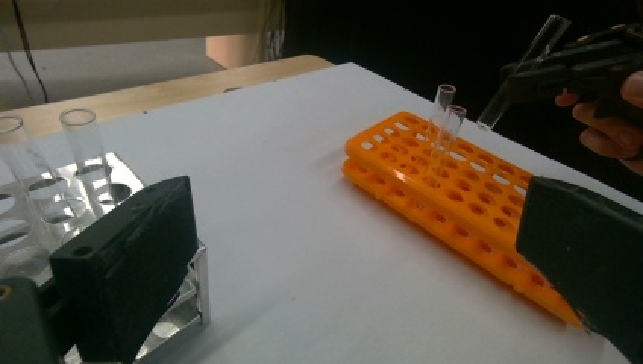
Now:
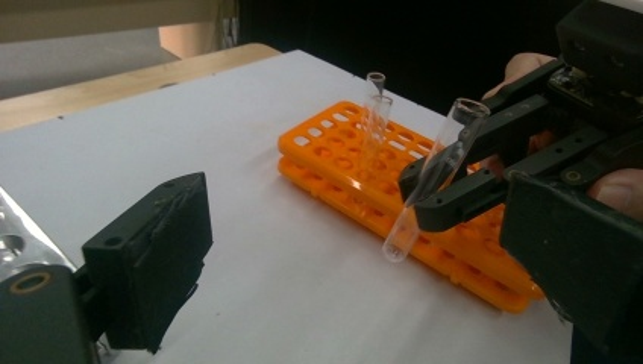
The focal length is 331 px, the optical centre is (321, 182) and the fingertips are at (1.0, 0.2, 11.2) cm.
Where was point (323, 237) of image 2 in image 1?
[385, 238]
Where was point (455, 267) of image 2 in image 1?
[518, 276]
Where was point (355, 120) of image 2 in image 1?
[416, 130]
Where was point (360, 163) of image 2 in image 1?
[424, 169]
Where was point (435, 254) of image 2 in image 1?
[498, 261]
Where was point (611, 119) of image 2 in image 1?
out of view
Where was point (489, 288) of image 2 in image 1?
[552, 299]
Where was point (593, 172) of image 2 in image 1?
out of view
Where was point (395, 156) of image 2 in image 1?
[456, 166]
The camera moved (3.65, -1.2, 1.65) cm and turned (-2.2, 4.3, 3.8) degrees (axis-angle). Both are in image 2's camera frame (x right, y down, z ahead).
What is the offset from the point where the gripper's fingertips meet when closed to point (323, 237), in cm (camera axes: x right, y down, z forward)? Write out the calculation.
Match in image 1: (385, 238)
Lens distortion: small
Without the rotation = (385, 238) rotated by (2.2, -4.3, -3.8) degrees = (362, 221)
Shift in x = 362 - 323 = 39 px
Pixels from centre = 362 - 321 = 41 px
Depth = (focal length · move right - pixels from centre · move ahead) / shift = (331 · 3.65 - 41 · 1.65) / 39 = (1208.15 - 67.65) / 39 = 1140.5 / 39 = 29.2 cm
Right of the camera = (x - centre x) · depth / focal length = (323 - 321) · 29.2 / 331 = 0.2 cm
Down from the camera = (y - centre y) · depth / focal length = (237 - 182) · 29.2 / 331 = 4.9 cm
Offset = (right, down, depth) - fingertips = (0.2, 4.9, 29.2) - (1.0, 0.2, 11.2) = (-0.8, 4.7, 18.0) cm
Between the fingers? no
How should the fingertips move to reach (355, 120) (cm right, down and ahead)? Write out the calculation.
Match in image 1: (416, 130)
Lens distortion: small
Without the rotation = (416, 130) rotated by (2.2, -4.3, -3.8) degrees = (386, 113)
Shift in x = 386 - 355 = 31 px
Pixels from centre = 386 - 321 = 65 px
Depth = (focal length · move right - pixels from centre · move ahead) / shift = (331 · 3.65 - 65 · 1.65) / 31 = (1208.15 - 107.25) / 31 = 1100.9 / 31 = 35.5 cm
Right of the camera = (x - centre x) · depth / focal length = (355 - 321) · 35.5 / 331 = 3.6 cm
Down from the camera = (y - centre y) · depth / focal length = (120 - 182) · 35.5 / 331 = -6.6 cm
Offset = (right, down, depth) - fingertips = (3.6, -6.6, 35.5) - (1.0, 0.2, 11.2) = (2.6, -6.8, 24.3) cm
Between the fingers? no
